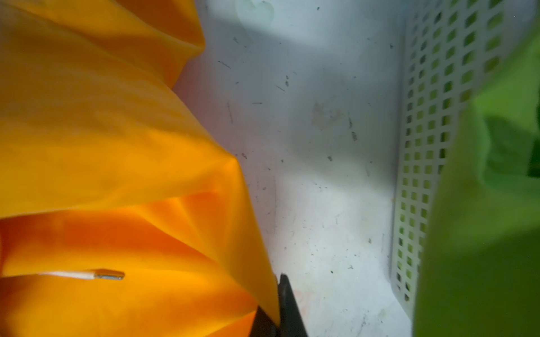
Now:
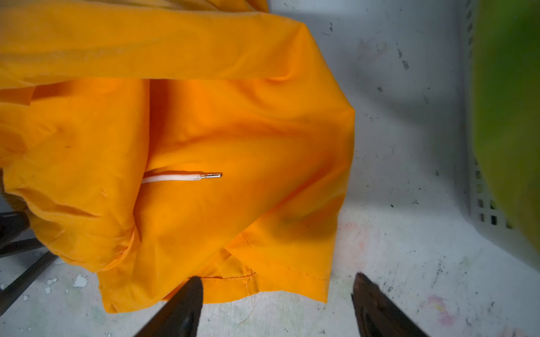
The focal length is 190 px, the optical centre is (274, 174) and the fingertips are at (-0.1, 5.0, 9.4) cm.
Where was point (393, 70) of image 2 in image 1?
[343, 140]
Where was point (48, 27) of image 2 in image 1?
out of view
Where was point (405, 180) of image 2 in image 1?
[345, 248]
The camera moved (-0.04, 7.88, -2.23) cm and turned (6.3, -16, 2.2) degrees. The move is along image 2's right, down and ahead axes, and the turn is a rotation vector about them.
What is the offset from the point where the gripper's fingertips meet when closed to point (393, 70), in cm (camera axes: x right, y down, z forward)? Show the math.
Match in image 1: (343, 140)
Lens distortion: small
Without the rotation = (343, 140) rotated by (-6.3, 16, -2.2) degrees = (409, 154)
Disparity in y = 154 − 70 = 84 px
Pixels from centre = 154 − 174 = -20 px
Depth = (focal length × move down − pixels from centre × move ahead) ÷ disparity = (190 × 7.88 − (-20) × (-2.23)) ÷ 84 = (1497.2 − 44.6) ÷ 84 = 1452.6 ÷ 84 = 17.3 cm
Right of the camera ≈ 10.8 cm
Down from the camera ≈ -8.8 cm
Offset = (right, down, depth) − fingertips = (10.8, -8.8, 17.3) − (-0.1, 5.0, 9.4) = (10.9, -13.8, 7.9) cm
Would the fingertips close on that exact spot? no
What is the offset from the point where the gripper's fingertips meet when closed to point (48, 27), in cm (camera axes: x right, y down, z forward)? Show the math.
Match in image 1: out of view, so can't triangulate
Depth ≈ 10.4 cm
Right of the camera ≈ -12.3 cm
Down from the camera ≈ -7.5 cm
Offset = (right, down, depth) − fingertips = (-12.3, -7.5, 10.4) − (-0.1, 5.0, 9.4) = (-12.2, -12.5, 1.0) cm
Would the fingertips close on that exact spot? no
